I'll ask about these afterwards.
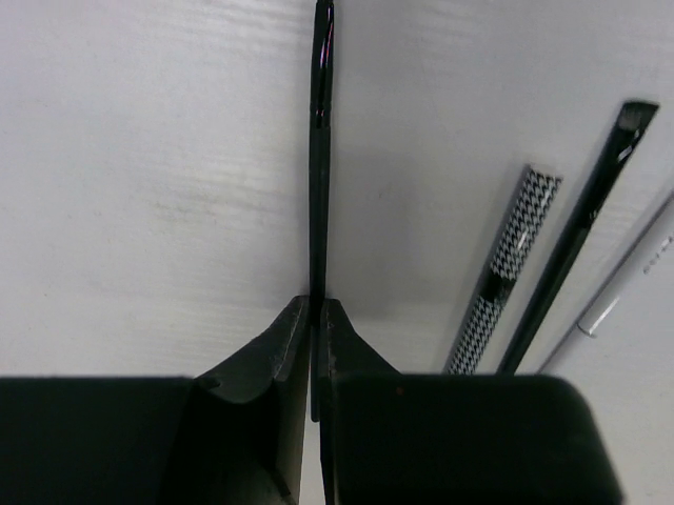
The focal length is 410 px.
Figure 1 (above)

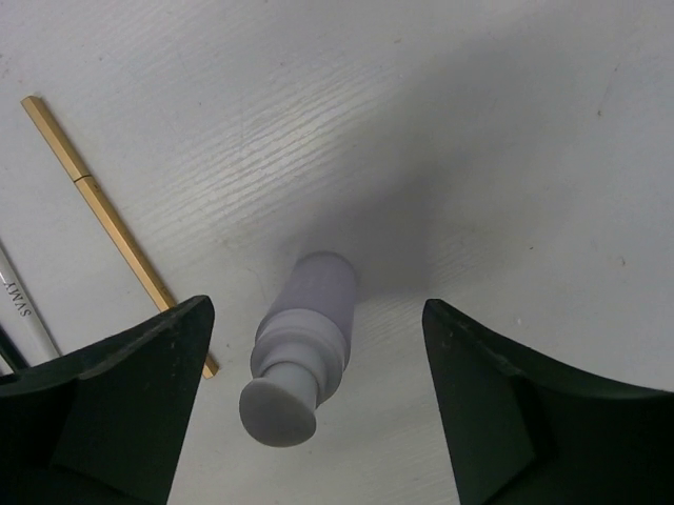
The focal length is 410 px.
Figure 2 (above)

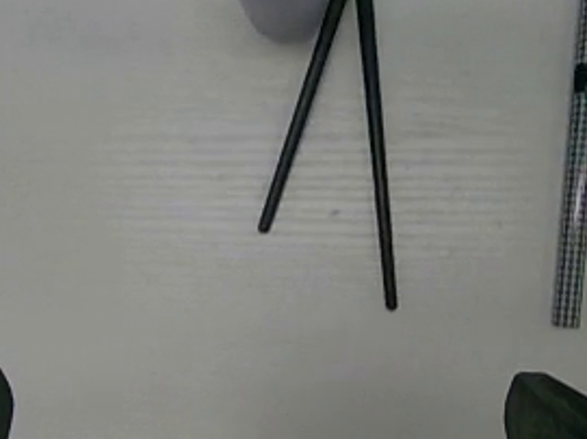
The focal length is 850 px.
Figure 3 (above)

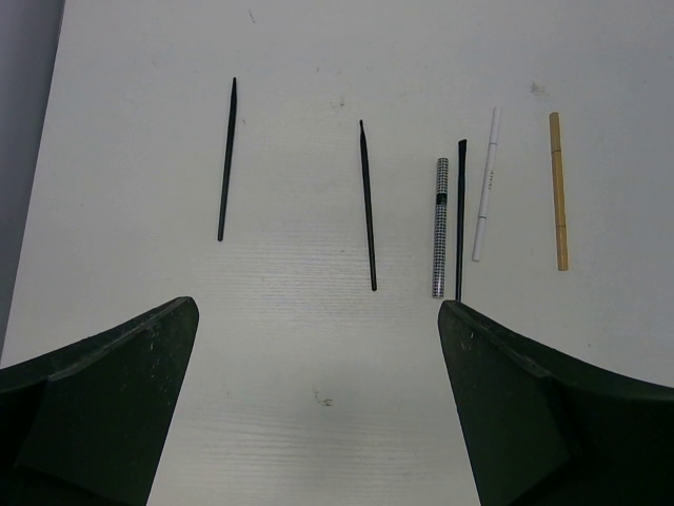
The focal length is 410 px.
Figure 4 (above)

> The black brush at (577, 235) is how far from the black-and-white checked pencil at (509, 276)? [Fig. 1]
about 0.024 m
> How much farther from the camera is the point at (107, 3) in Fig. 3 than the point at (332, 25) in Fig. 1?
0.225 m
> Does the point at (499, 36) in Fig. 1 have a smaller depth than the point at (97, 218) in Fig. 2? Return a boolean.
true
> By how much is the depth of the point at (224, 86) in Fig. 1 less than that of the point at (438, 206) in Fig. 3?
0.199 m
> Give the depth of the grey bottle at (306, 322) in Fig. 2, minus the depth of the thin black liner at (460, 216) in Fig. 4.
-0.254 m
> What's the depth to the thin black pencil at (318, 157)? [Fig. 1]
about 0.120 m
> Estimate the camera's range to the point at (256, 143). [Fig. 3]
about 0.319 m
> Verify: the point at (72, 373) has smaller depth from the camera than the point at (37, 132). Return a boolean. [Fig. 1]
false
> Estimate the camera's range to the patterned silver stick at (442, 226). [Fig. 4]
about 0.368 m
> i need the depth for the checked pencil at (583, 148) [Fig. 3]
about 0.303 m
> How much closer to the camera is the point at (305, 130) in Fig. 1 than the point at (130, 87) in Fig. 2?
0.060 m
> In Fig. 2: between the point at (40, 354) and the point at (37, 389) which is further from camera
the point at (40, 354)
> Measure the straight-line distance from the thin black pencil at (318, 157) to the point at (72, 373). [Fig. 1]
about 0.143 m
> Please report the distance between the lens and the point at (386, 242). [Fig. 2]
about 0.190 m
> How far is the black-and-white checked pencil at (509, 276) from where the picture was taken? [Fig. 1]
about 0.130 m
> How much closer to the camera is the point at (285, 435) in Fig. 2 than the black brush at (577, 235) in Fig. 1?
0.027 m
